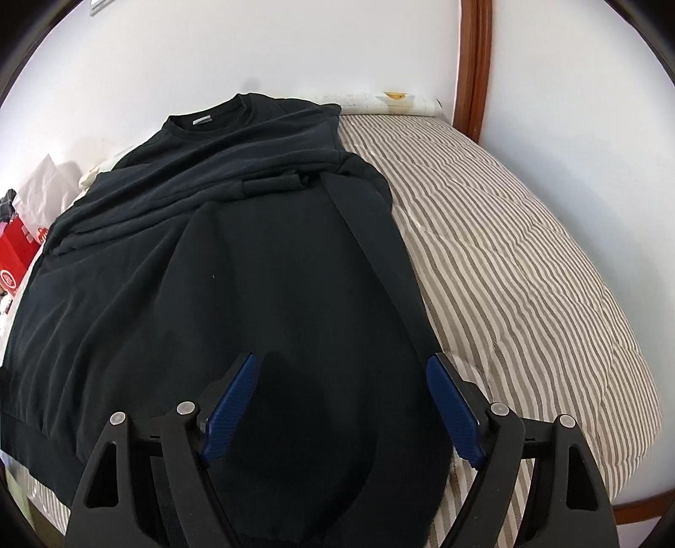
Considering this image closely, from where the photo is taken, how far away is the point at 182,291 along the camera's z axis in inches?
5.67

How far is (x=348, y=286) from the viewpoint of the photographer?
15.4cm

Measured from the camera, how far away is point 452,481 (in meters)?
0.09

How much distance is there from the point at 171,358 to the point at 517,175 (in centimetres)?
56.7

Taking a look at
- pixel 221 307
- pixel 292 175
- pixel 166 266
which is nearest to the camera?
pixel 221 307

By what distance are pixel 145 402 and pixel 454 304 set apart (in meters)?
0.20

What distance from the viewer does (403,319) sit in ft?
0.44

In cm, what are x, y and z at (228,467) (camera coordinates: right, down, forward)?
(-5.1, 8.1, 8.8)

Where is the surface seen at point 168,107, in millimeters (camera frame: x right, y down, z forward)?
(-374, -385, 369)

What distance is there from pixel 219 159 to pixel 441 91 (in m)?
0.51

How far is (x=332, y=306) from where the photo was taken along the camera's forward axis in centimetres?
14.5

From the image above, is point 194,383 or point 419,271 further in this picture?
point 419,271

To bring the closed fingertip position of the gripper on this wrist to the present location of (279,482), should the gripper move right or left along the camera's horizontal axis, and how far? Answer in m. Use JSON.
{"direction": "left", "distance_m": 0.028}

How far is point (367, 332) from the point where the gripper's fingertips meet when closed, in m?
0.02

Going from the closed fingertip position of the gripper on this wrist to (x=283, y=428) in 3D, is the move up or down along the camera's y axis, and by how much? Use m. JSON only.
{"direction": "down", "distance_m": 0.027}

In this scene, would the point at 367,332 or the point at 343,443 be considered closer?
the point at 343,443

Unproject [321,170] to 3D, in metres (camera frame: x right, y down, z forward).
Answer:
(-0.019, -0.107, 0.224)

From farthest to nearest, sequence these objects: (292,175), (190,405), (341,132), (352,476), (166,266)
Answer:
(341,132)
(292,175)
(166,266)
(352,476)
(190,405)

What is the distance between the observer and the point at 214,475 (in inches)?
3.33

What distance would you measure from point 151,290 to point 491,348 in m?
0.23

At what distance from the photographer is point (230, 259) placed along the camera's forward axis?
0.541 feet

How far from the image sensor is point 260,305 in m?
0.14

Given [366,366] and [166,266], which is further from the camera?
[166,266]

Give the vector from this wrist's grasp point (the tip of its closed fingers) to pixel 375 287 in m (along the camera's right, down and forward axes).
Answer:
(0.019, -0.036, 0.022)

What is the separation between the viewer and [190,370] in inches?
4.58

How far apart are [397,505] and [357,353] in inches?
3.06

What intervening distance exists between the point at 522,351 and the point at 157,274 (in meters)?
0.25
